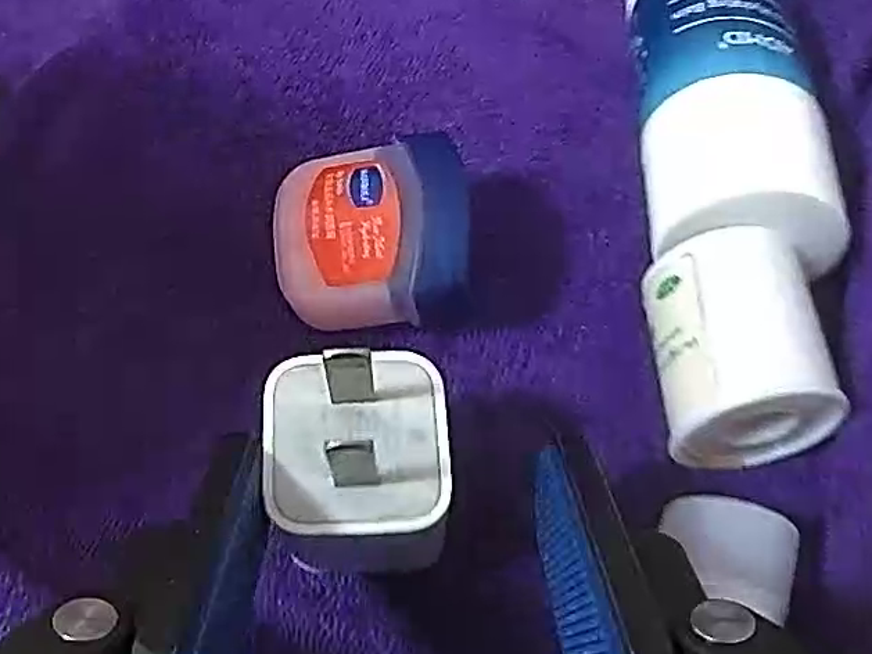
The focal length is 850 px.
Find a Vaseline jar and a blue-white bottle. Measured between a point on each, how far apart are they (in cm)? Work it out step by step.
Vaseline jar: at (365, 226), depth ≈ 14.7 cm
Blue-white bottle: at (727, 89), depth ≈ 14.0 cm
Gap across the image ≈ 6.7 cm
Depth gap = 14.7 - 14.0 = 0.7 cm
Distance = √(gap across the image² + depth gap²) = √(6.7² + 0.7²) = 6.7 cm
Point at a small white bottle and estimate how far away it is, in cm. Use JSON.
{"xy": [732, 351], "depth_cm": 12.0}
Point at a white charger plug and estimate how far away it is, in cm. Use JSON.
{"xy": [355, 456], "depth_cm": 9.8}
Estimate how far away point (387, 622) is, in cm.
12.7
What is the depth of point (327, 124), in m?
0.19
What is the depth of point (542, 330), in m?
0.15
